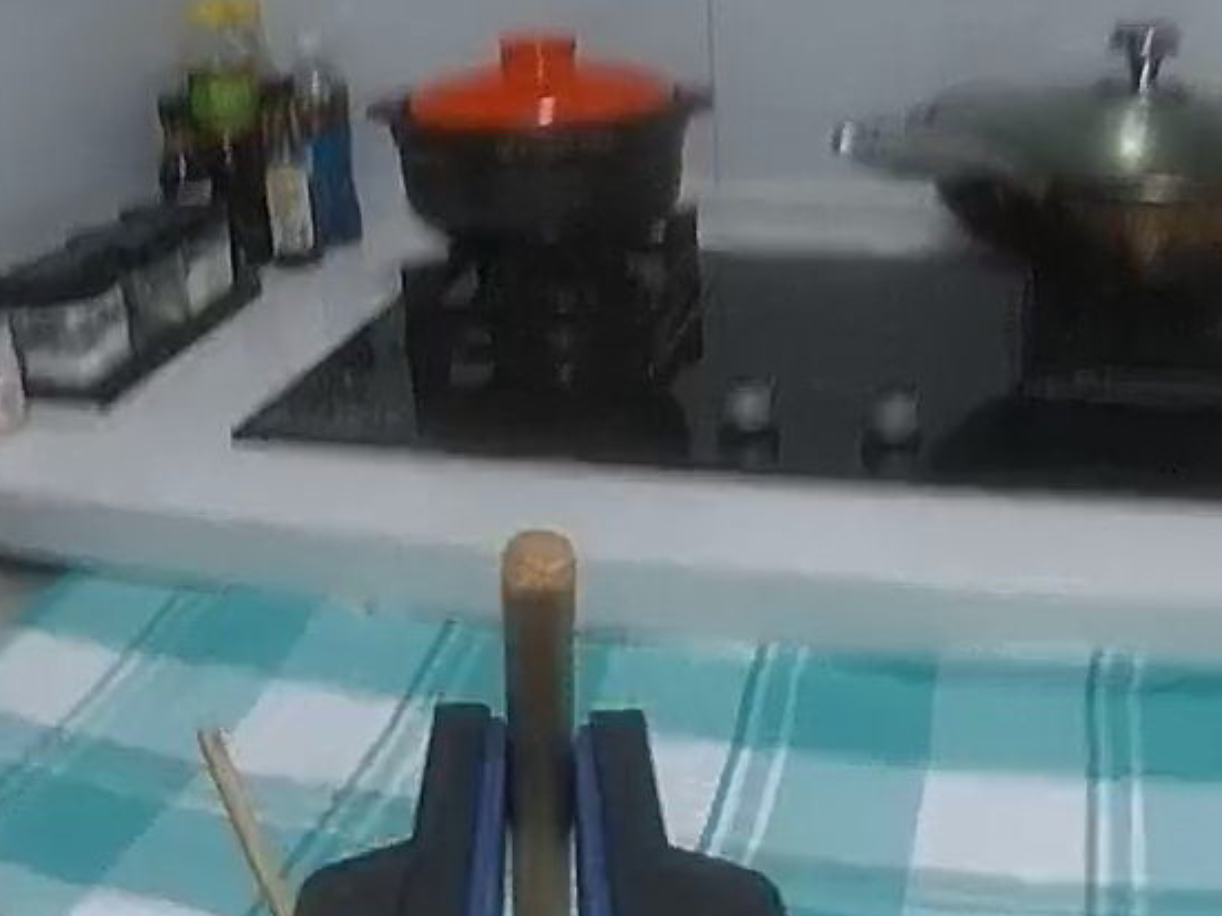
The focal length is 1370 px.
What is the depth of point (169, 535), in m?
0.79
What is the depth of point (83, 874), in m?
0.57
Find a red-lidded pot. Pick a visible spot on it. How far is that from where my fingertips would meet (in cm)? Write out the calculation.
Where the fingertips would meet: pixel (540, 757), depth ≈ 12.9 cm
Red-lidded pot: pixel (546, 143), depth ≈ 88.1 cm
Forward = object depth - fingertip depth = 88.1 - 12.9 = 75.2 cm
Right of the fingertips ≈ 1.0 cm
Down from the fingertips ≈ -19.2 cm
Straight-line distance = √(forward² + right² + down²) = √(75.2² + 1.0² + (-19.2)²) = 77.6 cm
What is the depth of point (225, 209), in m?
1.13
